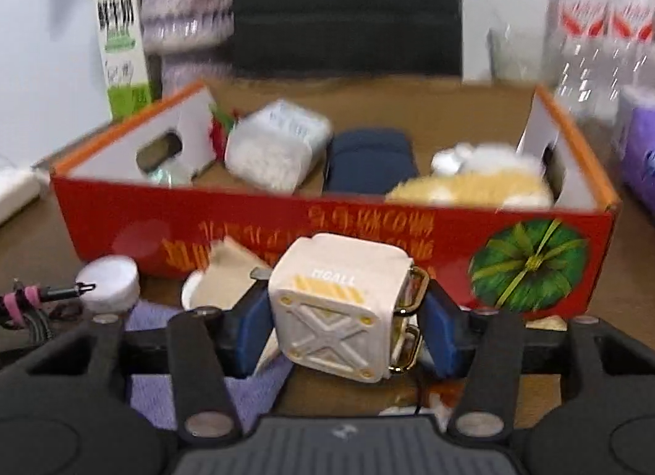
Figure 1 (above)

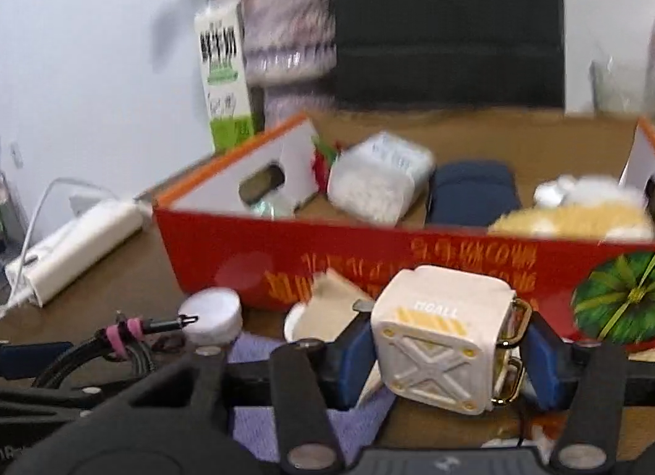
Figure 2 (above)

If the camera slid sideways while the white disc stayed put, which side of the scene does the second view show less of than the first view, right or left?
right

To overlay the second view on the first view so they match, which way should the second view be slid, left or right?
left

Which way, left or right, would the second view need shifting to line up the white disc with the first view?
left

